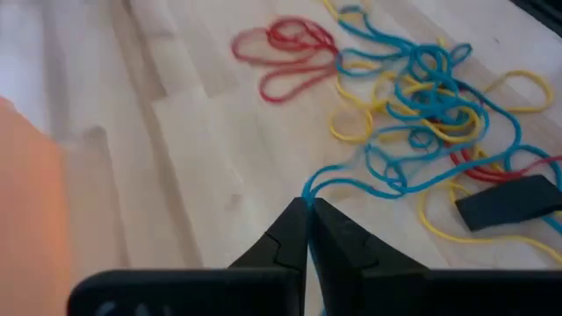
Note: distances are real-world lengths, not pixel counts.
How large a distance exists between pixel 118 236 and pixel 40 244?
0.130ft

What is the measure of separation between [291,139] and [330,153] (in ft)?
0.10

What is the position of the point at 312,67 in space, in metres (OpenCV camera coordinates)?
(0.023, -0.076, 0.232)

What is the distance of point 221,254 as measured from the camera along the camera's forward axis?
6.82 inches

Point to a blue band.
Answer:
(369, 167)

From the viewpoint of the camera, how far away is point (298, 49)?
0.797ft

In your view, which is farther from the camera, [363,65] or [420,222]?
[363,65]

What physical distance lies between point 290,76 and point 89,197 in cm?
17.4

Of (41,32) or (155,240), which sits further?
(41,32)

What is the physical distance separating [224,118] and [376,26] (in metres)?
0.15

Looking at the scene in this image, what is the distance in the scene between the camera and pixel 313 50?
0.789ft

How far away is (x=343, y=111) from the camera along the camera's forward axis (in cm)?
21.0

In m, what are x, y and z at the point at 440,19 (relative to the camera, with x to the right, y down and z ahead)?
(0.135, -0.122, 0.243)

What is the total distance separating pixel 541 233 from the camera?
161mm

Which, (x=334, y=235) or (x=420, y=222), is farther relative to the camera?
(x=420, y=222)

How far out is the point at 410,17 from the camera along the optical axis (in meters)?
0.25

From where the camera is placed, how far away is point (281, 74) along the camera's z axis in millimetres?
232

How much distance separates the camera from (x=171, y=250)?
17.7 centimetres
